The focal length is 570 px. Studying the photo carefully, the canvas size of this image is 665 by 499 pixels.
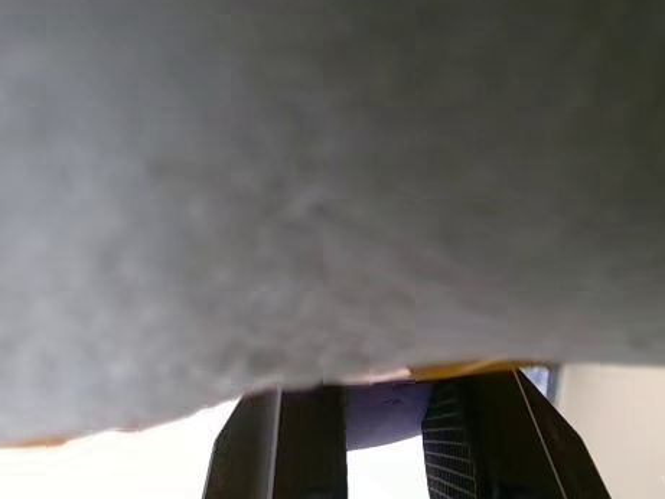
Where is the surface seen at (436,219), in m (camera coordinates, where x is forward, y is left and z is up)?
(0.051, -0.009, 0.003)

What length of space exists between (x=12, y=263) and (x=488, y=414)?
2.09 inches

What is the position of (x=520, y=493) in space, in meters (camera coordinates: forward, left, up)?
(0.061, -0.020, -0.027)

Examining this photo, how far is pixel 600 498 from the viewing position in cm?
6.1

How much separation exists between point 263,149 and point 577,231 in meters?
0.029

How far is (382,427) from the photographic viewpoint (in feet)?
0.274

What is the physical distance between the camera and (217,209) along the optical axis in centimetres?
5.0

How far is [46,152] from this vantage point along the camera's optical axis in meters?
0.045

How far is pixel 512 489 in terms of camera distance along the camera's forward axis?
6.1 centimetres

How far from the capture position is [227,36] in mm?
44

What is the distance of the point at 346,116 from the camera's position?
47 mm

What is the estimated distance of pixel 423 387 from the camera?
0.079 m

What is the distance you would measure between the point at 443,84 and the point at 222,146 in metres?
0.019

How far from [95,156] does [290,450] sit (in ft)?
0.124

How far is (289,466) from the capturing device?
0.204ft

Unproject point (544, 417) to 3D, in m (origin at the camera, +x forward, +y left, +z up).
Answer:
(0.068, -0.025, -0.020)

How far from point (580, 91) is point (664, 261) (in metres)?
0.019

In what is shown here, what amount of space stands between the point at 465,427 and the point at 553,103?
39 mm
